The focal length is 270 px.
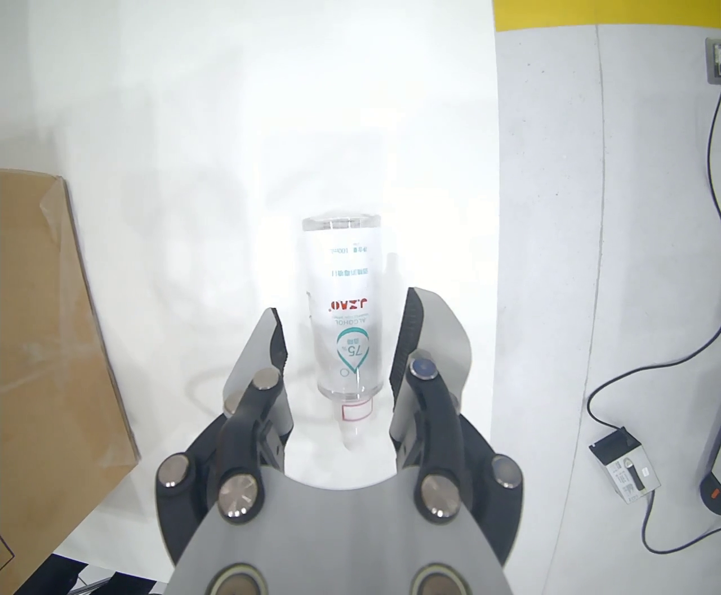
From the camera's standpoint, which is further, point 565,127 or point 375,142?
point 565,127

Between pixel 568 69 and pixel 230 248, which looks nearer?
pixel 230 248

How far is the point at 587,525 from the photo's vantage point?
970mm

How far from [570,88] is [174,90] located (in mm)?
966

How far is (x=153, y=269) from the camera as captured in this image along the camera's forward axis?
0.18 m

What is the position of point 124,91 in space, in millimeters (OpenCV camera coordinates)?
(-141, -125, 149)

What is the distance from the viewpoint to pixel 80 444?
0.18 metres

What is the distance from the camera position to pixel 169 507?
6.0cm

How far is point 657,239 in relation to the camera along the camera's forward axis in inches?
28.98

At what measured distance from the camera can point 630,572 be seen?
3.356ft

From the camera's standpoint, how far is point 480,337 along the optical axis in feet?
0.56

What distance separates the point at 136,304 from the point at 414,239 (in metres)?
0.20

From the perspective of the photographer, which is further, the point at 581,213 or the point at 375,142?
the point at 581,213

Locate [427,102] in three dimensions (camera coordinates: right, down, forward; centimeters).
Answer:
(3.7, -10.2, 13.8)

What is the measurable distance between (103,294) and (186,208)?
98mm

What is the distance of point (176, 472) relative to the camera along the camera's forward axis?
0.06 m

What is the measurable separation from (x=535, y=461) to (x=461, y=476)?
1.14 meters

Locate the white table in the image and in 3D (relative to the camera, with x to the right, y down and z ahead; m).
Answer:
(198, 141), at (-0.095, -0.093, 0.155)

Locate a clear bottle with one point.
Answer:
(339, 265)
